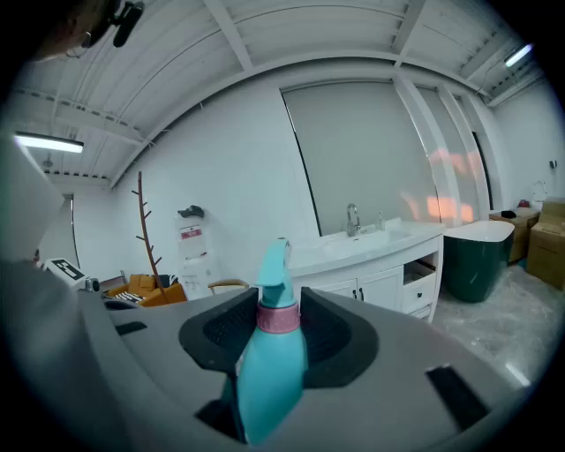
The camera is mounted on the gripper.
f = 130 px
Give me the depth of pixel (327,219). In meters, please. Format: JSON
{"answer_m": 1.24}
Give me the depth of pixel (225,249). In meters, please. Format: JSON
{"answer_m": 1.27}
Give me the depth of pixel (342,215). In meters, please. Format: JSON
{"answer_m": 1.22}
